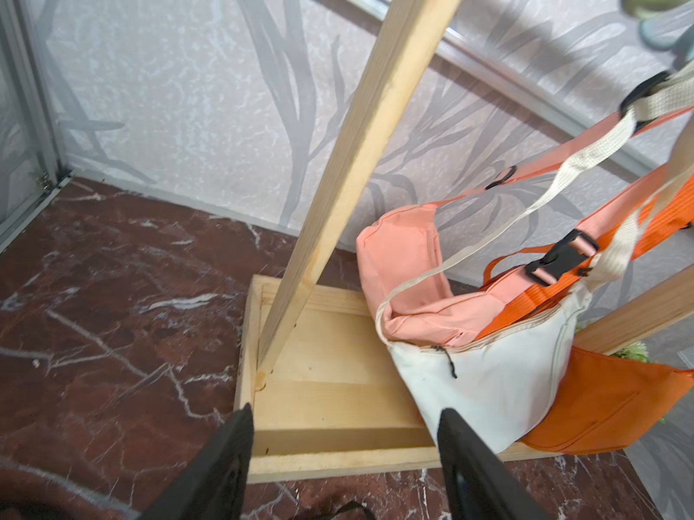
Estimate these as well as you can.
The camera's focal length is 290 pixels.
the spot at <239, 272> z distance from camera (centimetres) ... 49.0
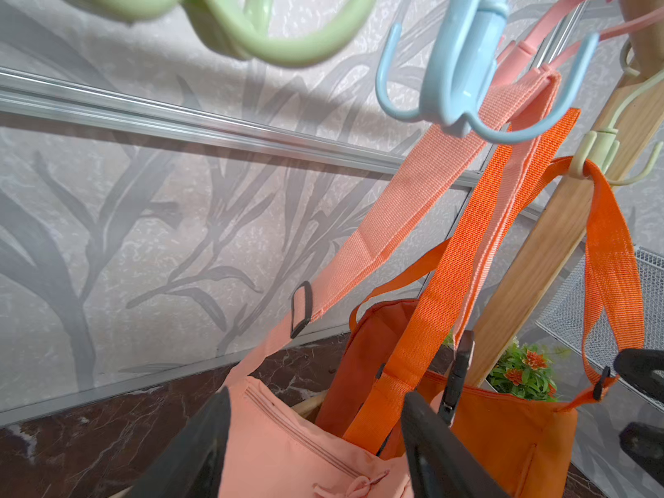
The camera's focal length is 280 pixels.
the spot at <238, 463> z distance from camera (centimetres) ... 29.2
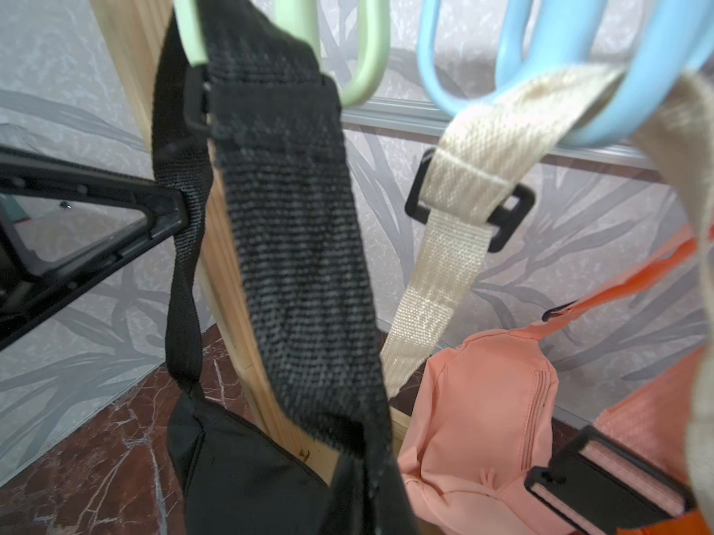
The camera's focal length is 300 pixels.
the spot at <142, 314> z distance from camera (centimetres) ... 58.7
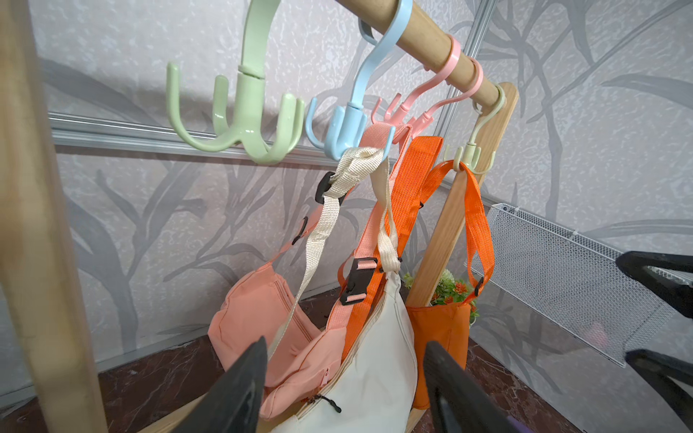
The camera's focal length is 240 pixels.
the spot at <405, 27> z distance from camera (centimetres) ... 17.7
